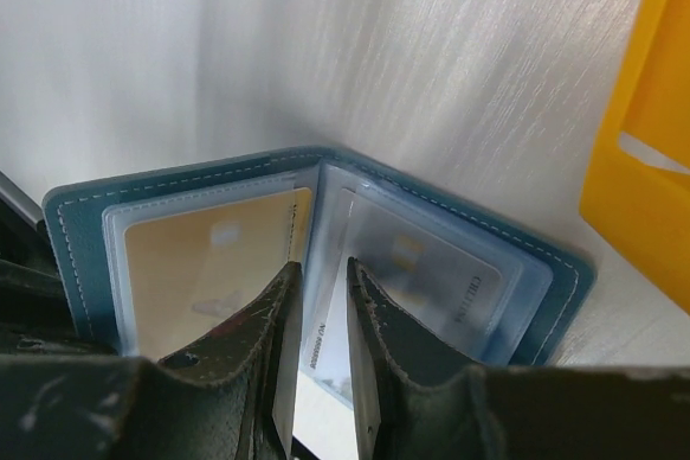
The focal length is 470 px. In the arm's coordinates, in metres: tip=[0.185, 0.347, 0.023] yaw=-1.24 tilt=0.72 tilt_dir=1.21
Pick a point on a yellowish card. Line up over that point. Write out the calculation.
Yellowish card: pixel (199, 263)
Where the gripper would land: (344, 256)
Gap right in the image: about -0.023 m
Gap up in the image: about 0.009 m
Image right, in the arm's axes = (cos(yaw), sin(yaw)) = (cos(-1.24), sin(-1.24)) = (0.325, -0.946)
Image up, in the arm's axes = (-sin(yaw), cos(yaw)) = (0.946, 0.325)
Move = gap right * image right + gap up * image up = -0.023 * (0.325, -0.946) + 0.009 * (0.946, 0.325) = (0.001, 0.025) m
Goal = tip + move = (0.185, 0.347) + (0.001, 0.025) = (0.186, 0.372) m
Distance to move = sqrt(0.001^2 + 0.025^2) = 0.025 m
Lined up before the move (within 0.02 m)? 0.025 >= 0.02, so no
